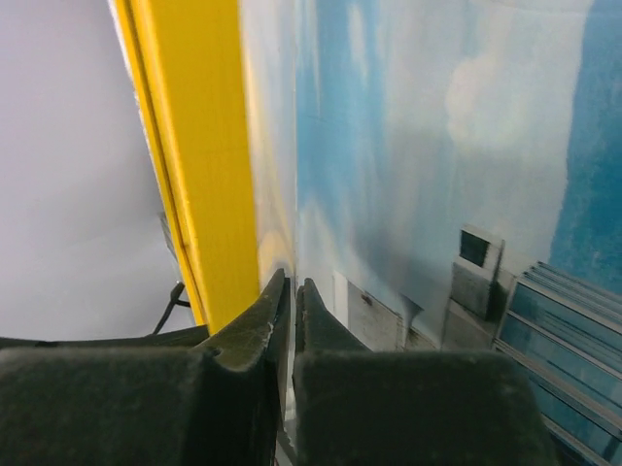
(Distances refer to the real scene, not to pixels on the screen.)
The distance separating the point at column 37, row 56 and the point at column 82, row 261 is roughly 0.312 m.
Of the two, the point at column 132, row 255 and the point at column 411, row 278, the farther is the point at column 132, row 255.
Relative to the camera, the point at column 549, row 416 sits at a depth of 0.107 m.
Of the point at column 37, row 56 and the point at column 129, row 212, the one sitting further away is the point at column 129, row 212.
